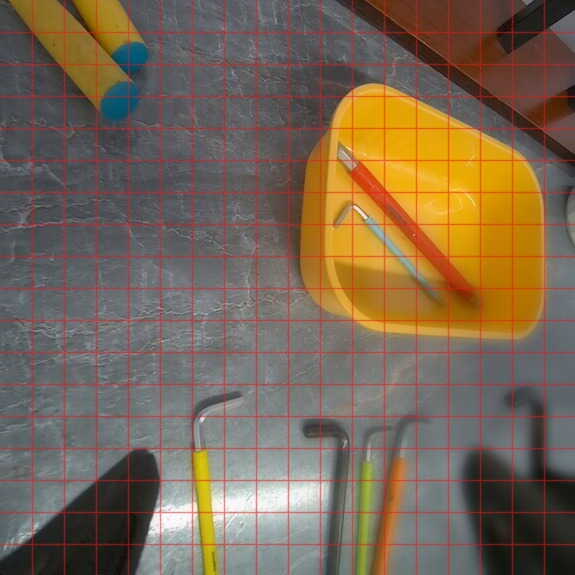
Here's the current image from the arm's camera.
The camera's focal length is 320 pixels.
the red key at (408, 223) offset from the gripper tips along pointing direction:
0.23 m
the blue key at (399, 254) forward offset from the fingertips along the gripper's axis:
0.22 m
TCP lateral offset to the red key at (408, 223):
0.10 m to the right
